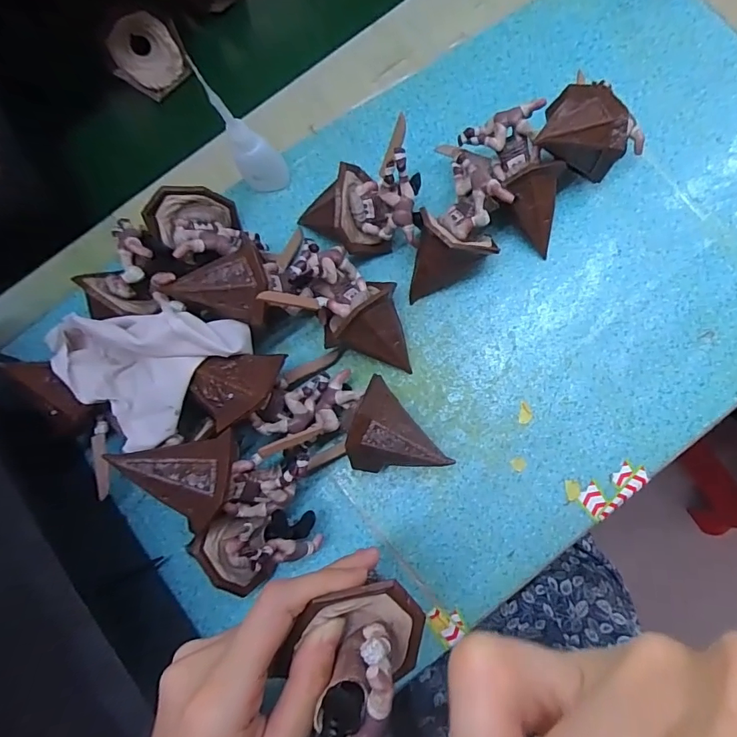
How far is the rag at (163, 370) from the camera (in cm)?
29.9
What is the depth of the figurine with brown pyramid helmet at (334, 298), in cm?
32.3
